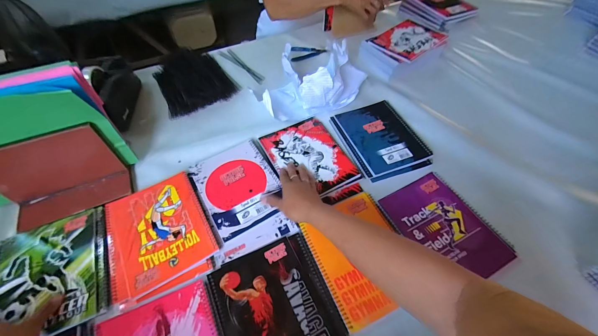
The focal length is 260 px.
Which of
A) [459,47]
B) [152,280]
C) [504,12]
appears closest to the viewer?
[152,280]

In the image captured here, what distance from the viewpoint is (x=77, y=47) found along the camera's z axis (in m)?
1.655

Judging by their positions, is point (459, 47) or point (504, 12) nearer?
point (459, 47)

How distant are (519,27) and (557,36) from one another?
0.224 m

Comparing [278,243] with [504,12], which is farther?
[504,12]

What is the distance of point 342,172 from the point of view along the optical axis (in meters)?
0.540

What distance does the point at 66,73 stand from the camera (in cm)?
39.4

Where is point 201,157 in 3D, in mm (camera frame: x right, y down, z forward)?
(-218, -23, 578)

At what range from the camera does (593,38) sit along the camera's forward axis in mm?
804

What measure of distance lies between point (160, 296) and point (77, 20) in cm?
183.6

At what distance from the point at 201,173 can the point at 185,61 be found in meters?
0.352

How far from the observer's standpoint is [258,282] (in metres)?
0.419

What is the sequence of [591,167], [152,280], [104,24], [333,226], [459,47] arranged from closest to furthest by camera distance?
[333,226] → [152,280] → [591,167] → [459,47] → [104,24]

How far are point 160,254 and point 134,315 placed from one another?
0.091 metres

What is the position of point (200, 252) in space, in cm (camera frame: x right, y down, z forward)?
(-17.0, 14.7, 44.8)

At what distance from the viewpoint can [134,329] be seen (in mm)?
381

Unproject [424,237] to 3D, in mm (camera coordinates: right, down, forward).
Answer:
(226, 124, 465)

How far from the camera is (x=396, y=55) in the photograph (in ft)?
2.343

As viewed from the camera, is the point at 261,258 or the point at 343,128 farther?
the point at 343,128

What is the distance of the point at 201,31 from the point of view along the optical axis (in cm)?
197.5

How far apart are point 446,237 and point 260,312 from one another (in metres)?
0.345

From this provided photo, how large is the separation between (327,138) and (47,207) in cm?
58.1

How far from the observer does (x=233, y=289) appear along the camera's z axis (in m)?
0.412
